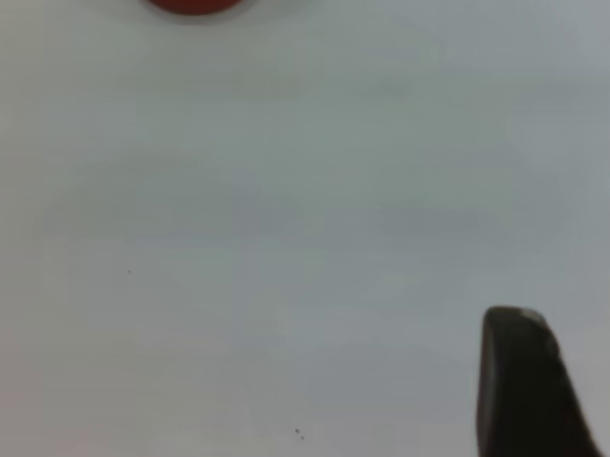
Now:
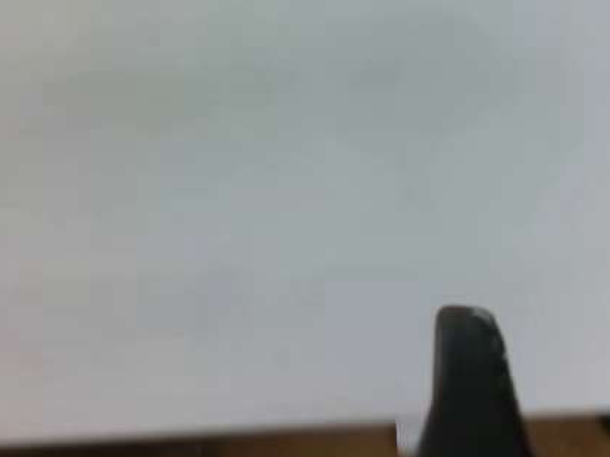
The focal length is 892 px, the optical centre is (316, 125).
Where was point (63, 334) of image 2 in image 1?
[88, 398]
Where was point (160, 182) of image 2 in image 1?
[196, 259]
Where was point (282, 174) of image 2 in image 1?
[313, 259]
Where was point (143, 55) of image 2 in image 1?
[191, 139]
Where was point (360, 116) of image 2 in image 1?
[391, 211]
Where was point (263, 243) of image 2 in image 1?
[289, 325]
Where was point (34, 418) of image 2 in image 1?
out of view
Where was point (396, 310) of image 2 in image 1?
[414, 402]
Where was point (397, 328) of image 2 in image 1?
[415, 420]
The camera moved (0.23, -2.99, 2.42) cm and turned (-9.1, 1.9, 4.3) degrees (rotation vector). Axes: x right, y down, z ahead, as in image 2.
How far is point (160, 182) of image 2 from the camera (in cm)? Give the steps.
Same point in image 1: (196, 259)
Lens distortion: small
With the camera's turn undone = (196, 259) rotated by (9.1, -1.9, -4.3) degrees = (172, 126)
Disparity in y = 126 − 182 = -56 px
Pixels from centre = 126 − 125 = 1 px
Depth = (focal length × move down − pixels from centre × move ahead) ÷ disparity = (892 × (-2.99) − 1 × 2.42) ÷ (-56) = (-2667.08 − 2.42) ÷ (-56) = -2669.5 ÷ (-56) = 47.7 cm
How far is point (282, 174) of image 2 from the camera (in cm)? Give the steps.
Same point in image 1: (313, 259)
Lens distortion: small
With the camera's turn undone = (313, 259) rotated by (9.1, -1.9, -4.3) degrees = (288, 117)
Disparity in y = 117 − 174 = -57 px
Pixels from centre = 117 − 125 = -8 px
Depth = (focal length × move down − pixels from centre × move ahead) ÷ disparity = (892 × (-2.99) − (-8) × 2.42) ÷ (-57) = (-2667.08 − (-19.36)) ÷ (-57) = -2647.72 ÷ (-57) = 46.5 cm
